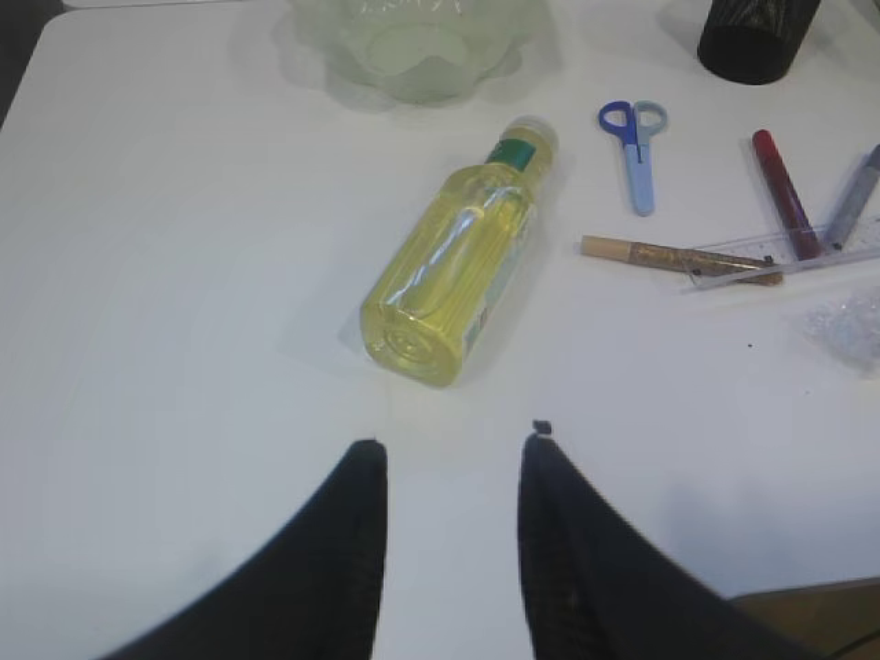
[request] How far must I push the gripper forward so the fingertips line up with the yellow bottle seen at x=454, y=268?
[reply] 0.261 metres
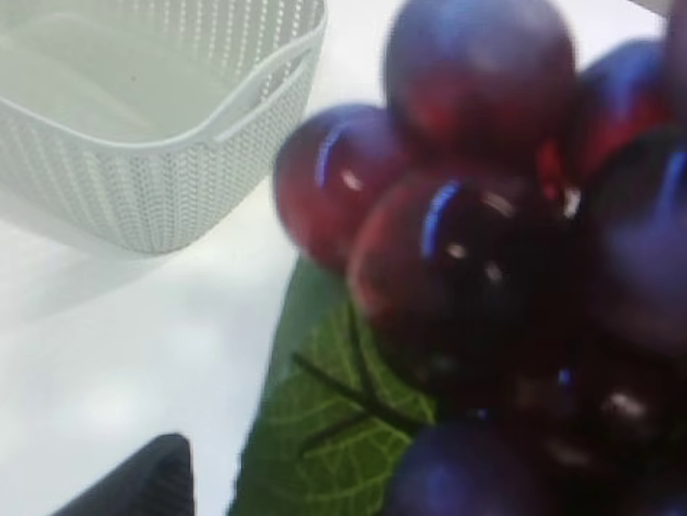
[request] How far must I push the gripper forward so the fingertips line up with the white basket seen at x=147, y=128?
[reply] 0.297 metres
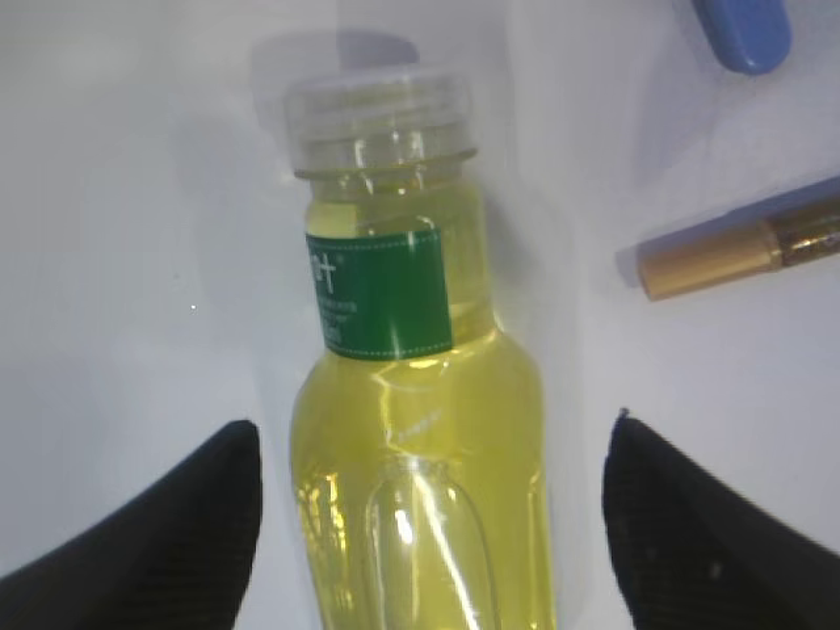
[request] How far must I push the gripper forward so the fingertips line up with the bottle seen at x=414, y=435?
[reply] 0.013 metres
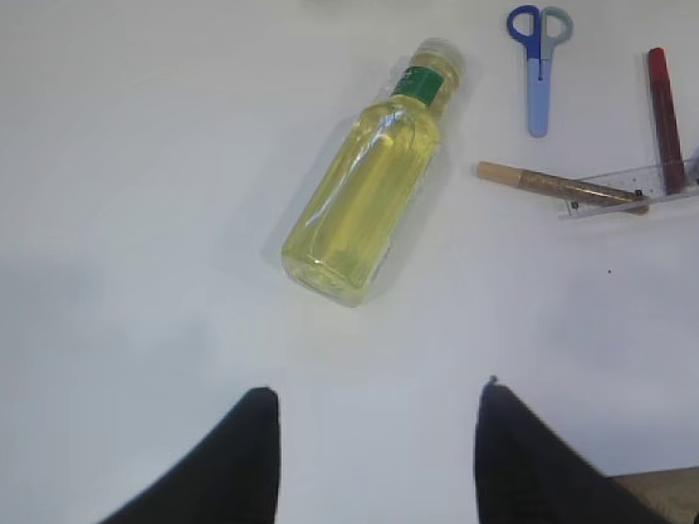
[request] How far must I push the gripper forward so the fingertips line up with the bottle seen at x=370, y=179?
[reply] 0.297 metres
